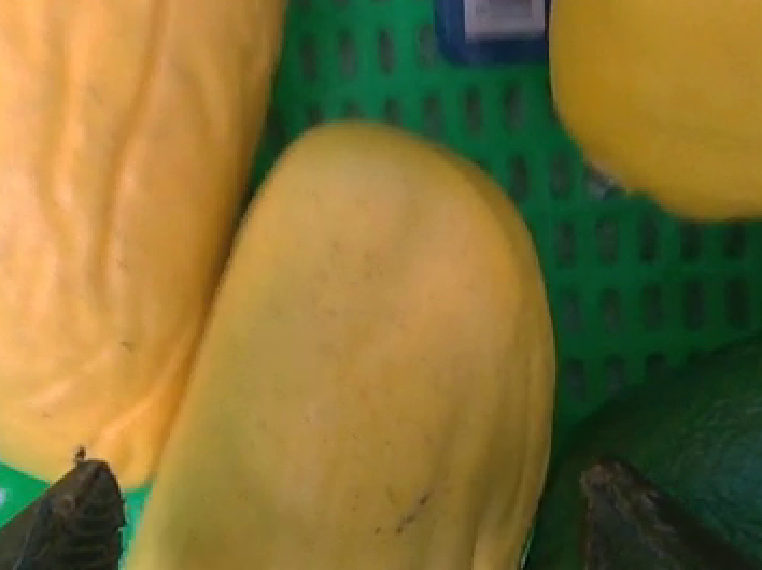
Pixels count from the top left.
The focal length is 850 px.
Does the direction the gripper faces take it within 3 centimeters of the long yellow fruit at (358, 388)?
yes
How far forward, along the gripper's axis, is the long yellow fruit at (358, 388) from the tips of the jaws? (Unit: centimeters)
0.5 centimeters
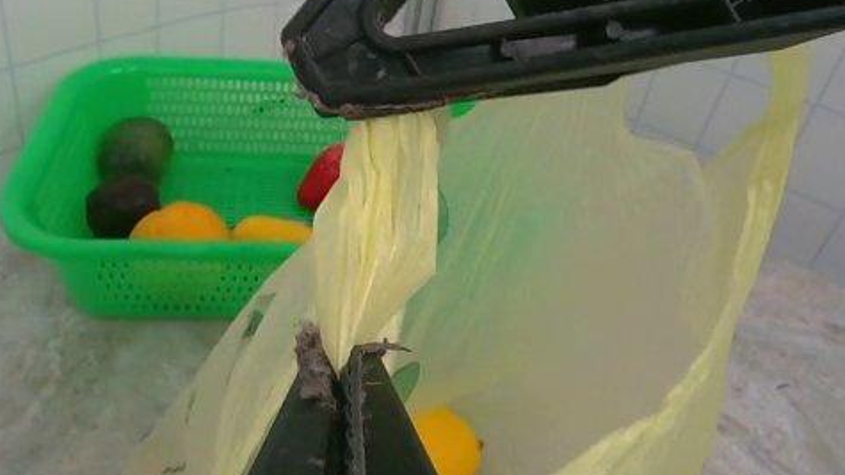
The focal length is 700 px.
How far forward, along the gripper's axis, is the green basket at (84, 242) from the tips of the jaws? (Unit: centimeters)
27.8 centimeters
